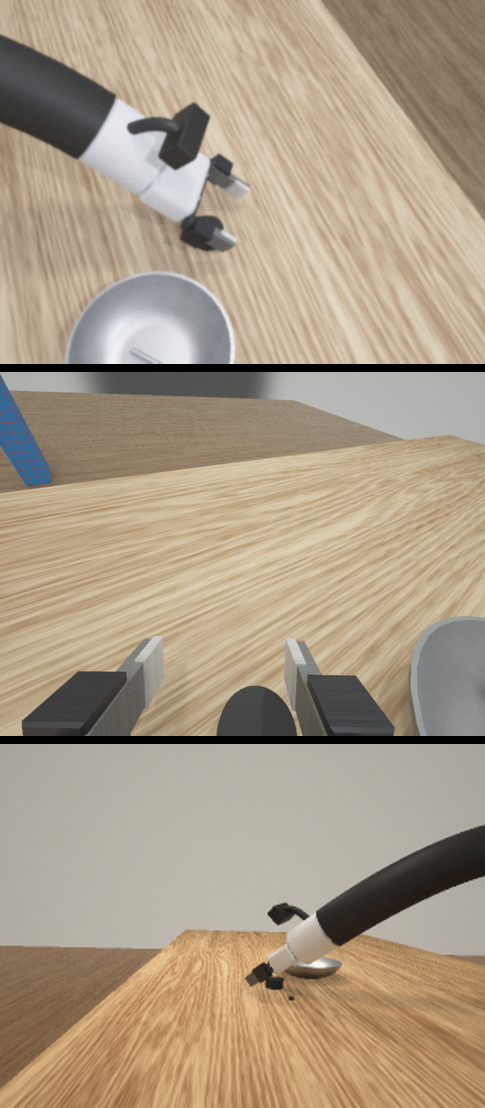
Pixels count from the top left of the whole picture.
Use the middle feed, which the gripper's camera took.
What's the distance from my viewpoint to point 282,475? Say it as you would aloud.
fourteen inches

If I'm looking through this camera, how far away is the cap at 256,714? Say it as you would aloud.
four inches

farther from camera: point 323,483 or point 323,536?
point 323,483

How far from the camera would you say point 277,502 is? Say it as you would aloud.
eleven inches

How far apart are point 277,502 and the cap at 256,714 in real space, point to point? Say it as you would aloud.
ten inches

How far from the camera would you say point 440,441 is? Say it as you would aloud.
twenty-eight inches

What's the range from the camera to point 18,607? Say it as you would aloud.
six inches

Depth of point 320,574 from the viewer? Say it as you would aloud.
eight inches

